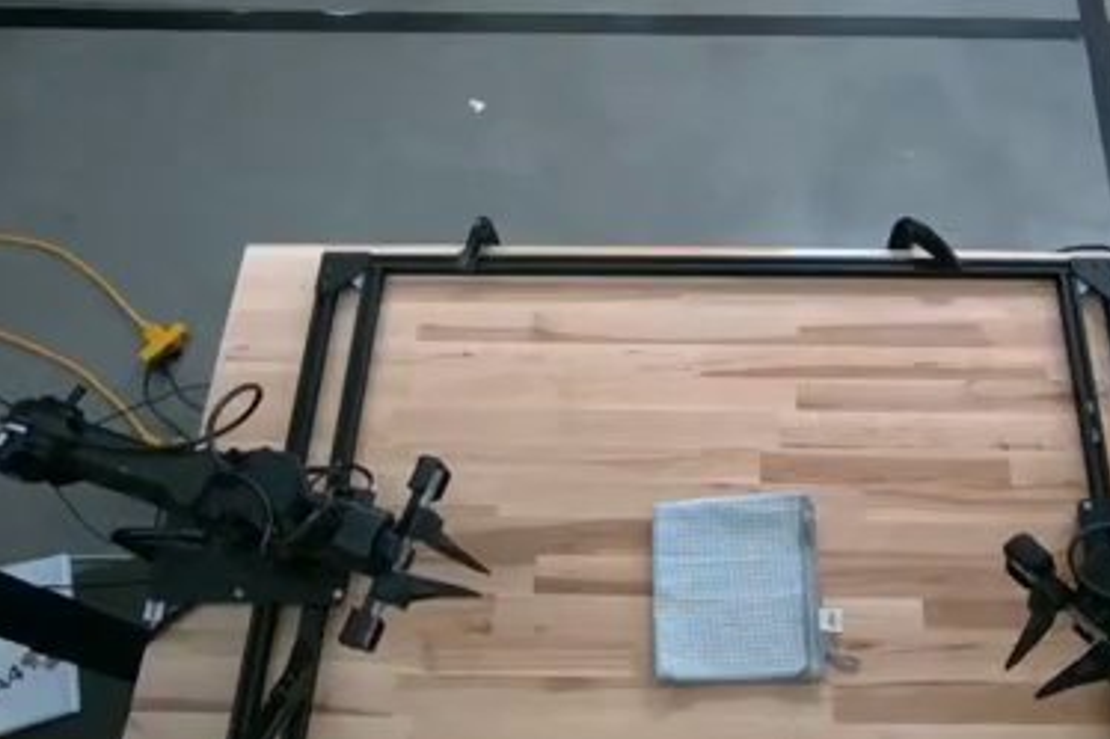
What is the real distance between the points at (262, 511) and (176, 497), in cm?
14.1
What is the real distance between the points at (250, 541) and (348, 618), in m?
0.153
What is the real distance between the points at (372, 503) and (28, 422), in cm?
40.5
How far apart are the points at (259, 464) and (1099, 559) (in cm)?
71.1
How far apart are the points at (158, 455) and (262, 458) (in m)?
0.154
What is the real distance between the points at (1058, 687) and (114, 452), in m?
0.878
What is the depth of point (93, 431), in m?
0.878
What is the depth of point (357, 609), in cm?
82.6
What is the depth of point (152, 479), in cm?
86.6
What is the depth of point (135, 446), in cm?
87.6
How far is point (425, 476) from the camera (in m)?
0.868
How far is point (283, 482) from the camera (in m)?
0.789
